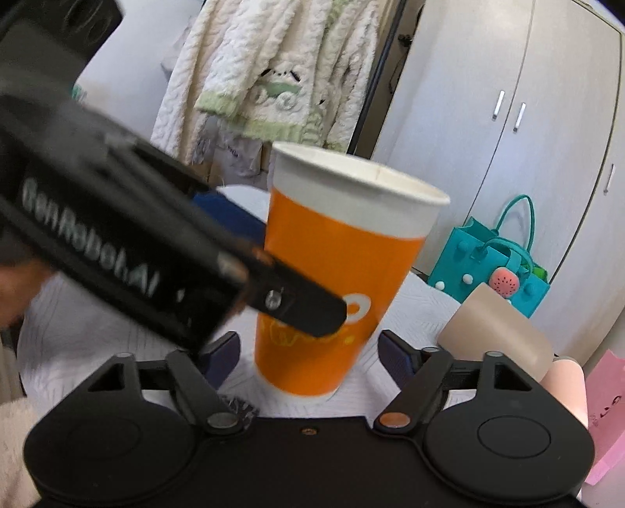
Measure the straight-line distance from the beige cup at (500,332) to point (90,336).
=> roughly 307mm
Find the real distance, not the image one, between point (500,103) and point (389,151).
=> roughly 397mm
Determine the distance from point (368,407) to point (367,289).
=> roughly 108mm
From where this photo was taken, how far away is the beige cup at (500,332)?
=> roughly 203mm
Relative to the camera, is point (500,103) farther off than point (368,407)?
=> yes
